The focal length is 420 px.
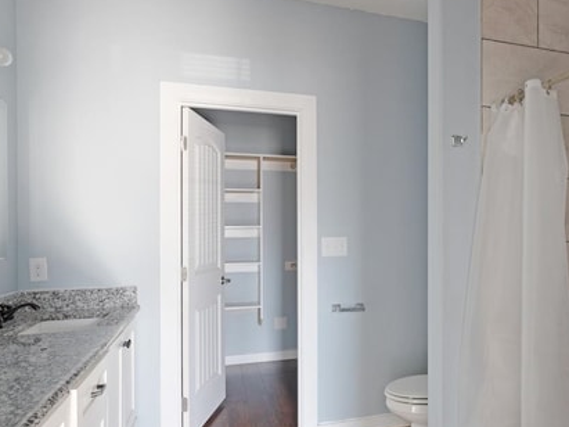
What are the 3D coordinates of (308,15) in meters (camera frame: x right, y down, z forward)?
(0.15, -1.17, 2.57)

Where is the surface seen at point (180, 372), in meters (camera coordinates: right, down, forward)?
(-0.56, 0.88, 2.40)

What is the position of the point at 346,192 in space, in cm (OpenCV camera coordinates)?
(39, -13, 257)

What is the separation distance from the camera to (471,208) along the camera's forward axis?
1.69 m

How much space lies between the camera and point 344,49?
260 centimetres

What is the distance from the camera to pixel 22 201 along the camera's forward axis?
228 centimetres

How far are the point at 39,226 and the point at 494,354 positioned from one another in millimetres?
2210

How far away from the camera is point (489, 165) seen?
1614 mm

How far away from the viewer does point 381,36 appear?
2652mm

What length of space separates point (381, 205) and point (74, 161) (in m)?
1.70

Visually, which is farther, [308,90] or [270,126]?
[270,126]

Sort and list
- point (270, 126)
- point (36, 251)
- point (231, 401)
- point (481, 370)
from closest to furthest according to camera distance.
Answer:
point (481, 370) < point (36, 251) < point (231, 401) < point (270, 126)

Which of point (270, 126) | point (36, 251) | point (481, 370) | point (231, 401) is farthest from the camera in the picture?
point (270, 126)

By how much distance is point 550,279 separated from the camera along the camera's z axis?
142cm

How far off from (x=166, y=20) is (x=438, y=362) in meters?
2.21

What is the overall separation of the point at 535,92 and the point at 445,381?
1186mm

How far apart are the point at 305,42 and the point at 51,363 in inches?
81.8

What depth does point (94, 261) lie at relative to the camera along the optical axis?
232cm

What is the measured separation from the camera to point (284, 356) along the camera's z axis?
13.7 ft

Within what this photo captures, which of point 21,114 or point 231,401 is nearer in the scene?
point 21,114

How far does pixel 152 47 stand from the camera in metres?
2.41

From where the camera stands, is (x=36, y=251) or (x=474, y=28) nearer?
(x=474, y=28)

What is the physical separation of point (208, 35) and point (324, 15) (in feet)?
2.31
